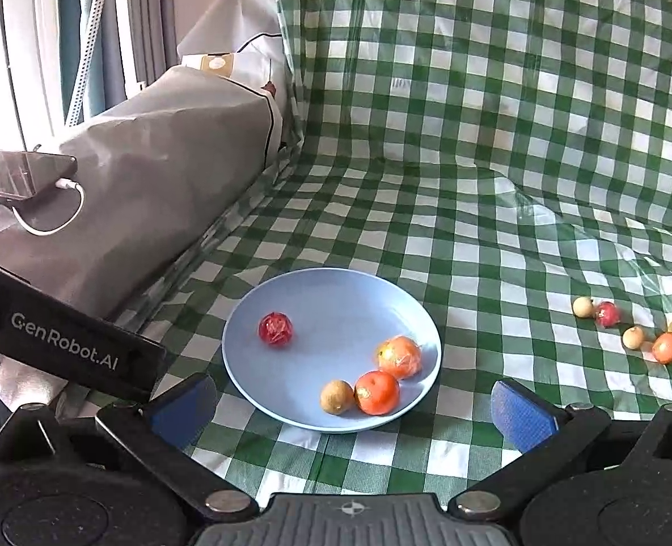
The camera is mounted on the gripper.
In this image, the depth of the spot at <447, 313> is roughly forty-five centimetres.
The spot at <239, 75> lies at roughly sixty-four centimetres from the camera.
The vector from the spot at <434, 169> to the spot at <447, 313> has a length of thirty-one centimetres.
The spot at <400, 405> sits thirty-three centimetres from the camera.
